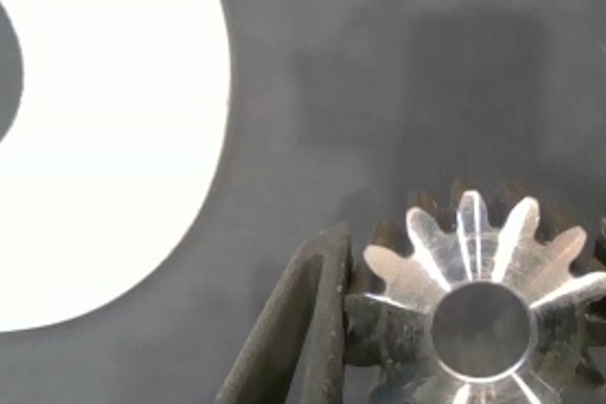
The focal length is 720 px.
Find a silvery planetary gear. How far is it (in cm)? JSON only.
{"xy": [473, 257], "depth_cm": 10.3}
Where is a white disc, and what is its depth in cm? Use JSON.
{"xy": [62, 214], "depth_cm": 17.9}
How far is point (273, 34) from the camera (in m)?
0.169
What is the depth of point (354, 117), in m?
0.173
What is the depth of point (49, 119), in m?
0.173
